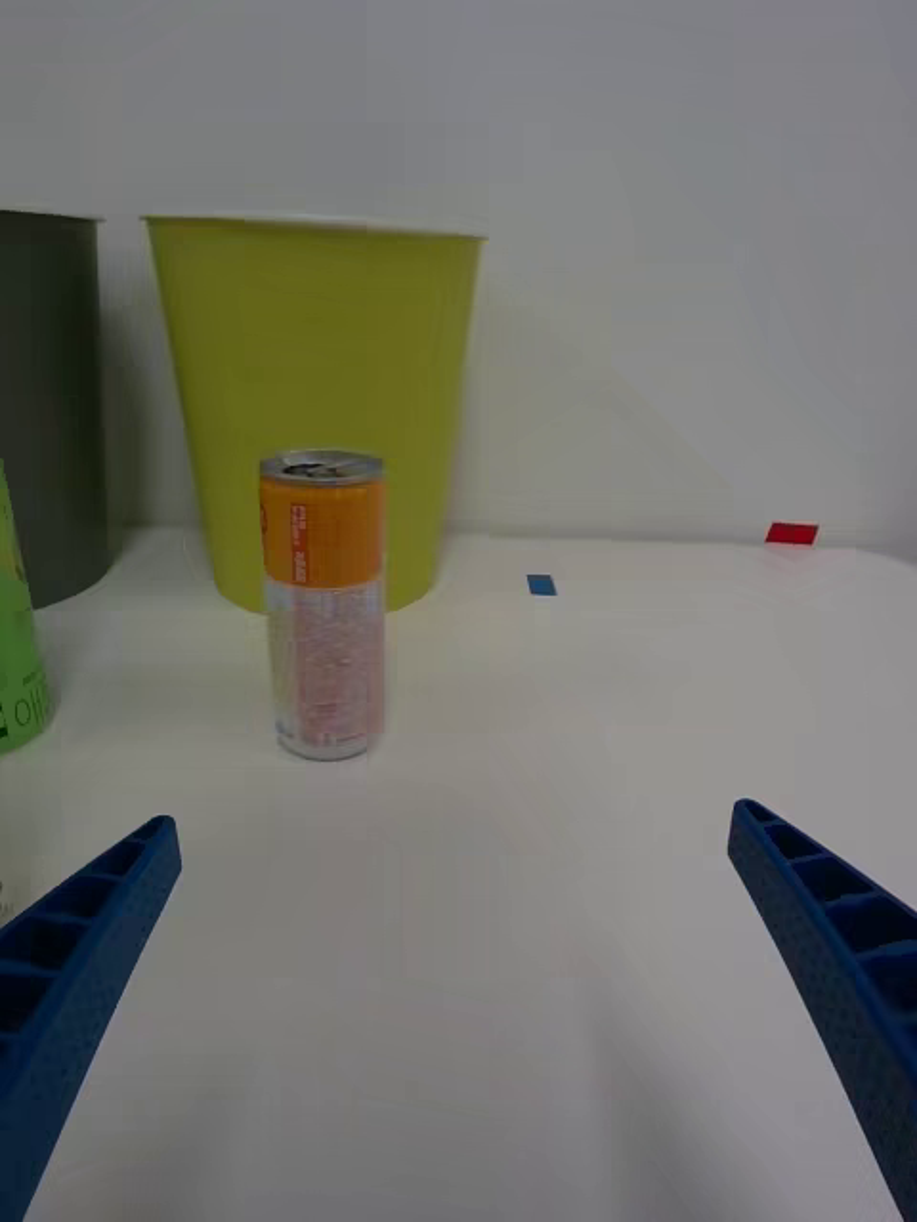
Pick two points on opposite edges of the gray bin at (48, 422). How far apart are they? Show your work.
True size ≈ 22.7 cm
Edge pixels: (41, 214), (62, 599)
Size in the image = √((62 - 41)² + (599 - 214)²) = 386 px
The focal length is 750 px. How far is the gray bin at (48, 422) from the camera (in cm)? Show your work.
Distance = focal length · true size / size in the image = 750 · 22.7 / 386 = 44.1 cm
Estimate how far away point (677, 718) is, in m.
0.396
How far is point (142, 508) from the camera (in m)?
0.616
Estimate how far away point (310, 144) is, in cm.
50.6
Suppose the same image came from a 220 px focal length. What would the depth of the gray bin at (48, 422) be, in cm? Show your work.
Distance = focal length · true size / size in the image = 220 · 22.7 / 386 = 12.9 cm
